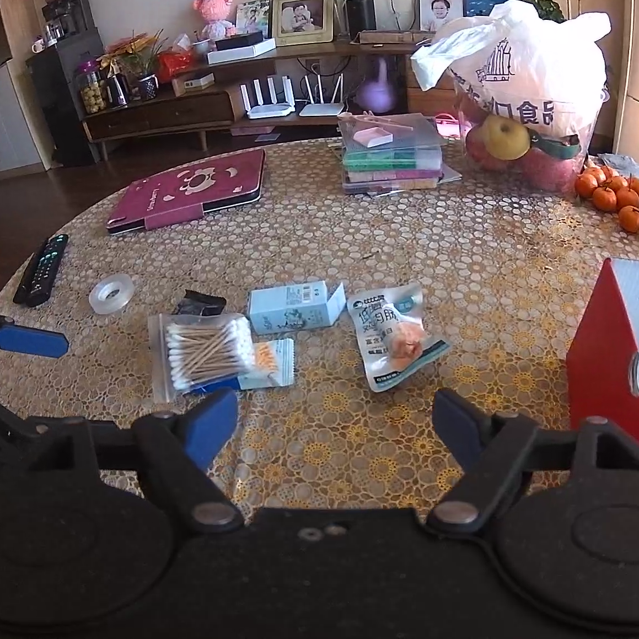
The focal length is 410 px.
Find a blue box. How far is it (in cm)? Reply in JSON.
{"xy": [301, 306], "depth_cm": 35.2}
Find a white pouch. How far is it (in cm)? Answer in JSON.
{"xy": [525, 68], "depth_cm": 37.9}
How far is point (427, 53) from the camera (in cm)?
39.3
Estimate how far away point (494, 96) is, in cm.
42.7
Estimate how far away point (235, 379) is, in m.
0.32
